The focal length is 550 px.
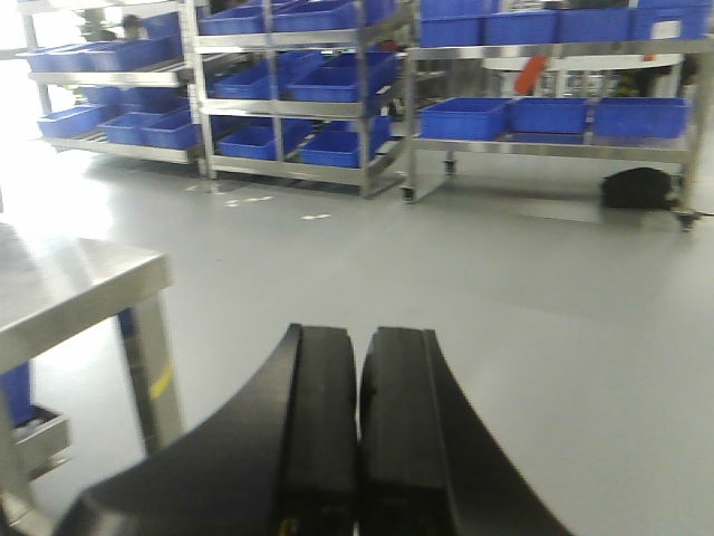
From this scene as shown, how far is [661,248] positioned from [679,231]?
22.8 centimetres

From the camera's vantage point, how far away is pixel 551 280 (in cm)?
212.1

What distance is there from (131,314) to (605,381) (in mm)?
1385

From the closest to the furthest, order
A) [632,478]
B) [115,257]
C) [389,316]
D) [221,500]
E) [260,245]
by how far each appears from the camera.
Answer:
[221,500] < [115,257] < [632,478] < [389,316] < [260,245]

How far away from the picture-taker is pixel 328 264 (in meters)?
2.384

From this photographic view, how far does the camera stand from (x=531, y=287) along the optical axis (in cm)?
208.0

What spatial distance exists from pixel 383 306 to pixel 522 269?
2.013 feet

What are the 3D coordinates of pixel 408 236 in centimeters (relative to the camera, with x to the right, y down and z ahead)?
(30.4, -3.4, 258.5)

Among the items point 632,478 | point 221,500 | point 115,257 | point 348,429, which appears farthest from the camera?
point 632,478

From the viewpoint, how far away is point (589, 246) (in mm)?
2364

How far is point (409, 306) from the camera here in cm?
203.0

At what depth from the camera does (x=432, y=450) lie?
0.078 m

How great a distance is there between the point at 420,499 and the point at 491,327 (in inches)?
74.04

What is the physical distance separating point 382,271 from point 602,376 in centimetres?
94.3

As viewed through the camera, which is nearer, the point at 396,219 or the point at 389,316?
the point at 389,316

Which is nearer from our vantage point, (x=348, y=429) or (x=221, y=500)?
(x=221, y=500)

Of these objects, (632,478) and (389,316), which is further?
(389,316)

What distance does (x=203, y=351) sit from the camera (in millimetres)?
1897

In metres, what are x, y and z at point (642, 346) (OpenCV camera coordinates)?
(0.935, 0.324, 1.743)

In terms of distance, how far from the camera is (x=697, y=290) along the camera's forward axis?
2.037 metres

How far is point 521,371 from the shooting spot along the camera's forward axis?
1.648 metres

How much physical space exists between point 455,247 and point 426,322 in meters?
0.614

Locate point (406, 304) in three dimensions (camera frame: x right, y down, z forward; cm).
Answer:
(23.2, 22.6, 204.6)
